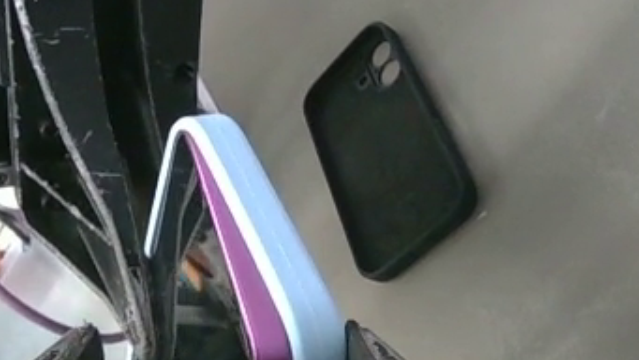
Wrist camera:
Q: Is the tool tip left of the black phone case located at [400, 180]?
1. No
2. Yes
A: 2.
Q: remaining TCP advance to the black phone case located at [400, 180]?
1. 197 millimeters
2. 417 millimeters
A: 1.
